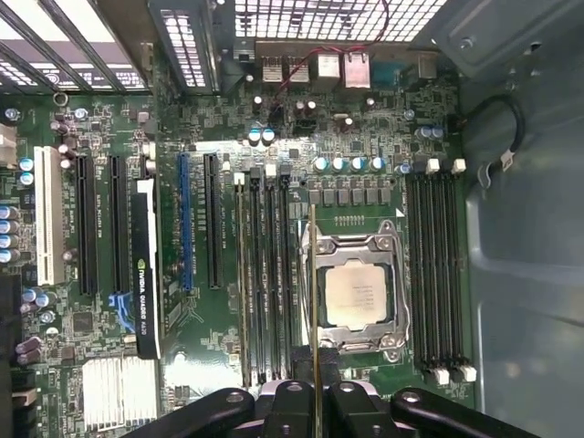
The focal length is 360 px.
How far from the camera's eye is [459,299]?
10.45 inches

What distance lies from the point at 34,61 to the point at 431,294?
0.29 metres

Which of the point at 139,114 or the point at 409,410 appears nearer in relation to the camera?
the point at 409,410

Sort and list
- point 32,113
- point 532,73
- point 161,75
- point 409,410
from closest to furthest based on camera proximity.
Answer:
point 409,410, point 161,75, point 532,73, point 32,113

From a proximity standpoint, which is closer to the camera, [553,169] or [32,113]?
[553,169]

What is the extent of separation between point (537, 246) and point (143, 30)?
0.24 metres

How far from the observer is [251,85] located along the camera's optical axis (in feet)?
0.82

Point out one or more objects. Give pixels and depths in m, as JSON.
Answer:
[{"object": "black graphics card", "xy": [147, 275], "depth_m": 0.174}]

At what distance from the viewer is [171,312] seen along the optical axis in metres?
0.19

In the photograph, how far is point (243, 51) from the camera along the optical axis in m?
0.23

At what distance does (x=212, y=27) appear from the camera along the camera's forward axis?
0.18 metres

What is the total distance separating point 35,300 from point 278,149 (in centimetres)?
18.5

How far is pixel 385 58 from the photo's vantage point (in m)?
0.24

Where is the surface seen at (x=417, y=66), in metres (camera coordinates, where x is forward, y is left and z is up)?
(0.247, -0.087, 0.109)

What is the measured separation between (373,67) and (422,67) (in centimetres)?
3.3

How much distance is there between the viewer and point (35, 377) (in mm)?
229

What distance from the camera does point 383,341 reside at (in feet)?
0.84

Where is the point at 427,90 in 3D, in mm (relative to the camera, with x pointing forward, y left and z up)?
(270, -103, 101)
